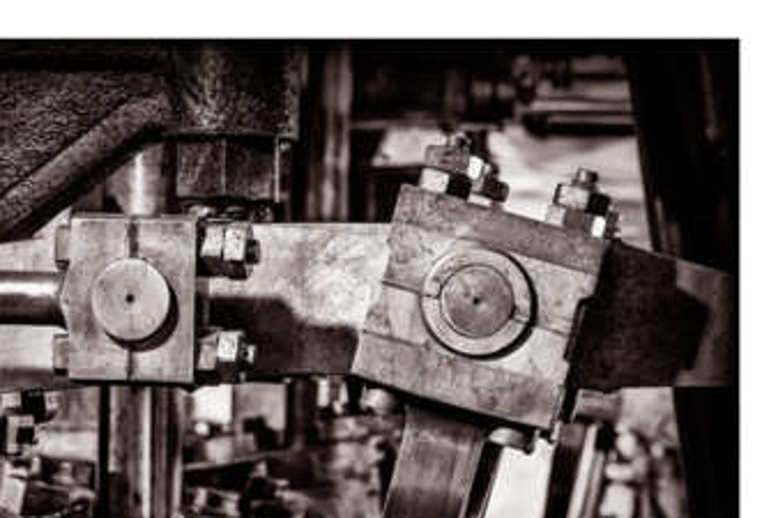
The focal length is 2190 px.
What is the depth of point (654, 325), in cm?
179.0
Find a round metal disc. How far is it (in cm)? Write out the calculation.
Pixel: (130, 300)
Opposite edges: (130, 261), (132, 341)
Size in the image = sqrt((132 - 130)^2 + (341 - 261)^2) = 80 px
True size: about 6.5 cm
Distance from the camera = focal length * true size / size in the image = 2190 * 6.5 / 80 = 177.9 cm
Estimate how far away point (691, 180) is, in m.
2.033
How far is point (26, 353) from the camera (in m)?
1.862
